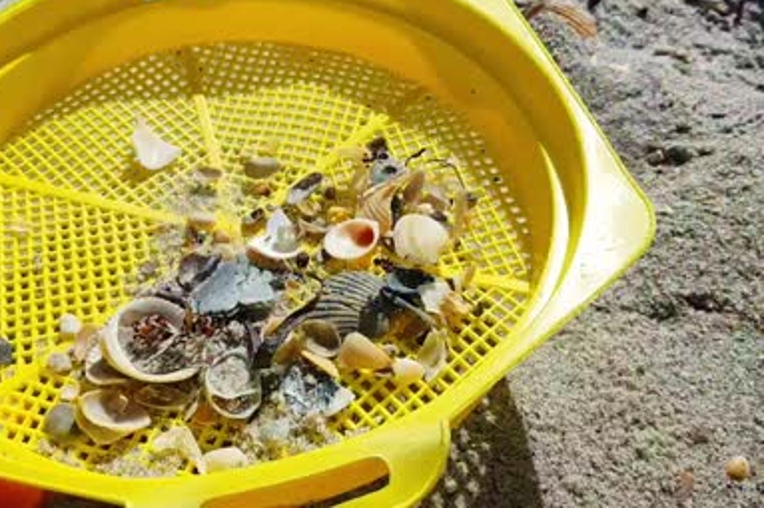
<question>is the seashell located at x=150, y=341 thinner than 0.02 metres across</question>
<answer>No</answer>
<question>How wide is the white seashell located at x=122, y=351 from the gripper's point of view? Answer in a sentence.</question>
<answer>The breadth of the white seashell located at x=122, y=351 is about 0.03 metres.</answer>
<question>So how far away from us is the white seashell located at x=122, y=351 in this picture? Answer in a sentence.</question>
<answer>The distance from the camera to the white seashell located at x=122, y=351 is 0.55 metres.</answer>
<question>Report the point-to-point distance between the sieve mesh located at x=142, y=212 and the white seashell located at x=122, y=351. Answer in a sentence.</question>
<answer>The 3D distance between the sieve mesh located at x=142, y=212 and the white seashell located at x=122, y=351 comes to 0.07 metres.</answer>
